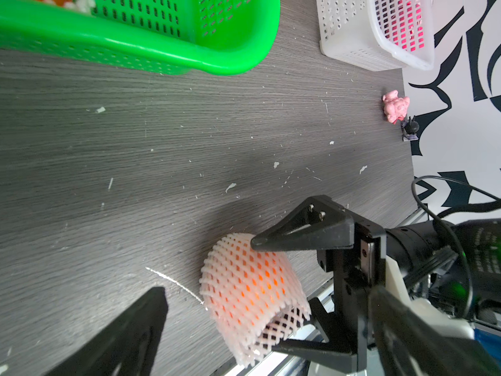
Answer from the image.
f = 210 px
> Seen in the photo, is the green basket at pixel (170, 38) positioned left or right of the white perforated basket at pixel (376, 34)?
left
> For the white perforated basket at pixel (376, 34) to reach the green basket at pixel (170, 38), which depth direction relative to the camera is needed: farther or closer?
closer
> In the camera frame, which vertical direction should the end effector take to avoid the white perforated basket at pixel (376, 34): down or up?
down
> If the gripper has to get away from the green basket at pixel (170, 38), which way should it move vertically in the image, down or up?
down
